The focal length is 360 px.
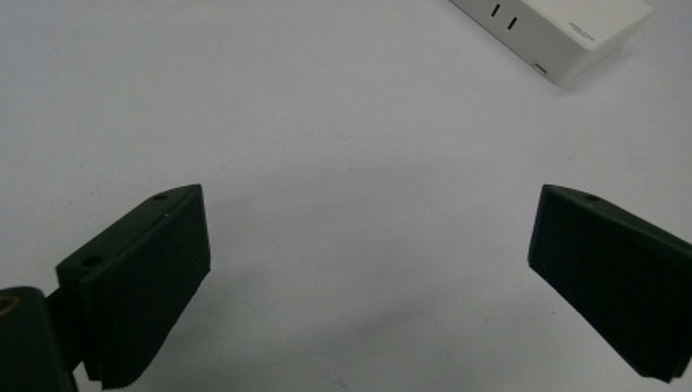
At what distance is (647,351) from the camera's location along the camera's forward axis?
6.9 centimetres

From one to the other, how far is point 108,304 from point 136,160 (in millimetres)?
80

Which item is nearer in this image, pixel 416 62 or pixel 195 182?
pixel 195 182

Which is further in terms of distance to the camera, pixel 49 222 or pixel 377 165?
pixel 377 165

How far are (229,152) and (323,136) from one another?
3.8cm

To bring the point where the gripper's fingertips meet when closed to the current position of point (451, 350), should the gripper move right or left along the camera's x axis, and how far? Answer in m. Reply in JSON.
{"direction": "right", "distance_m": 0.024}

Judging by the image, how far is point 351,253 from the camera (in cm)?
12.2

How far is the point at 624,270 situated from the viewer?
73 mm

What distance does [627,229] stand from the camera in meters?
0.07

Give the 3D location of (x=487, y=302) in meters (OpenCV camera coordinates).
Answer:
(0.049, 0.037, 0.122)

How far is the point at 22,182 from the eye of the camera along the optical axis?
113 mm

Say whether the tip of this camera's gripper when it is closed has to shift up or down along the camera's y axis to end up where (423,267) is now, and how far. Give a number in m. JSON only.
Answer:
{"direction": "down", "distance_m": 0.023}

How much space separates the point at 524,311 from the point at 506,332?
1.1 centimetres

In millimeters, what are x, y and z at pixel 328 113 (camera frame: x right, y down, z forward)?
(-7, -36, 153)

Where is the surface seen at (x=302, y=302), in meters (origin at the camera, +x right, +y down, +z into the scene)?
(-0.014, 0.033, 0.111)

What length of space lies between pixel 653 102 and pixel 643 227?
0.19m

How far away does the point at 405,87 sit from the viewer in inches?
6.71

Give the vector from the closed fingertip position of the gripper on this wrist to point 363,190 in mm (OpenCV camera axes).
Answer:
(-3, -4, 25)

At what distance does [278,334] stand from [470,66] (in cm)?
16.4

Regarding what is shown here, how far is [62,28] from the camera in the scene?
0.15 meters

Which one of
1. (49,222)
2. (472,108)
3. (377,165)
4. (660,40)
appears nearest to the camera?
(49,222)

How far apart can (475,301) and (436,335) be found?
2.0 centimetres

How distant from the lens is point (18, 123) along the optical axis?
4.85 inches

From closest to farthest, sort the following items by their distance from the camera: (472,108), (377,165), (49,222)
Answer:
(49,222), (377,165), (472,108)

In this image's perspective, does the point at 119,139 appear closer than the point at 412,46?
Yes

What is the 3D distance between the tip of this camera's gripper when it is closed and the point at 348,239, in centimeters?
2.1

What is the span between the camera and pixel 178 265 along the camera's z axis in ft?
0.26
